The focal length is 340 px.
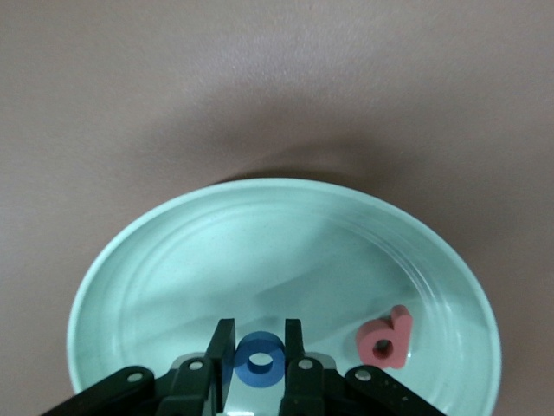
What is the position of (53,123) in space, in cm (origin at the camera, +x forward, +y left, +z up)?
(14.9, 10.2, 4.0)

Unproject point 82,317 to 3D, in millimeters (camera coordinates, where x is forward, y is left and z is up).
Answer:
(150, 89, -48)

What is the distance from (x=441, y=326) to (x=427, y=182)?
0.068 m

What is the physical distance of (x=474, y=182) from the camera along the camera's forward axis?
149mm

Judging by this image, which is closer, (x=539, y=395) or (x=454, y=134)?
(x=454, y=134)

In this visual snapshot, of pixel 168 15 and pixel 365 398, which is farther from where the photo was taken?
pixel 168 15

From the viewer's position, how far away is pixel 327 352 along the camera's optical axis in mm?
174

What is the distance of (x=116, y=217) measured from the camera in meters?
0.161

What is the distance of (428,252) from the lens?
137 mm

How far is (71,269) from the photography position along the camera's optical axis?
171 millimetres

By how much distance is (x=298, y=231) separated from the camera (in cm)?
15.3

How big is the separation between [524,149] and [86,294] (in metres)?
0.200

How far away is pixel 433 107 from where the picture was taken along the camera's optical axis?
0.140m

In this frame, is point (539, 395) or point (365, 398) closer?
point (365, 398)

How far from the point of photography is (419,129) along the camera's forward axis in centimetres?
14.3

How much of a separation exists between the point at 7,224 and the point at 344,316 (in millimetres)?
173

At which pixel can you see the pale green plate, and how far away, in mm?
[286,193], 134 mm

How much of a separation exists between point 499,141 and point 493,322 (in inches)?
3.01
